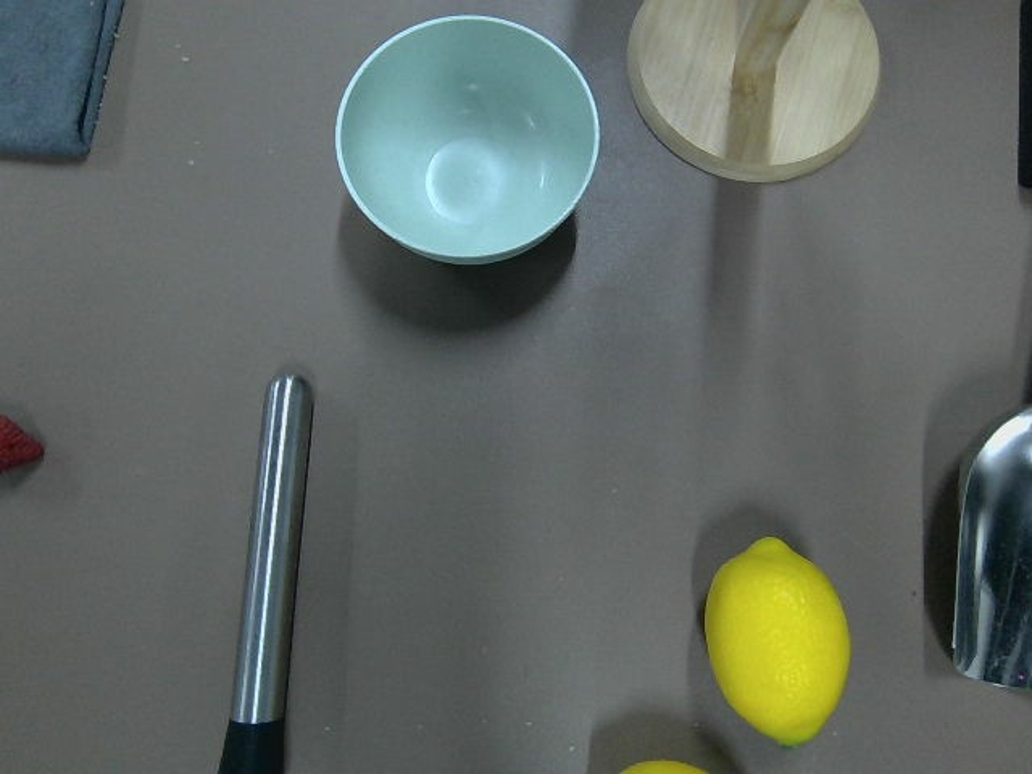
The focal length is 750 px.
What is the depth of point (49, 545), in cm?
39.4
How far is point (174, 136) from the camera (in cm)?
43.8
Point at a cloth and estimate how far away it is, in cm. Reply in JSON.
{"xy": [55, 41], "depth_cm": 43.8}
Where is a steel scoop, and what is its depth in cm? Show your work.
Position in the image: (994, 549)
Endpoints: (992, 432), (992, 682)
Span in pixels = 682 - 432 = 250 px
Physical span ≈ 12.8 cm
Distance from the camera = focal length × physical span / span in pixels = 750 × 12.8 / 250 = 38.4 cm
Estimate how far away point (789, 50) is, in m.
0.438
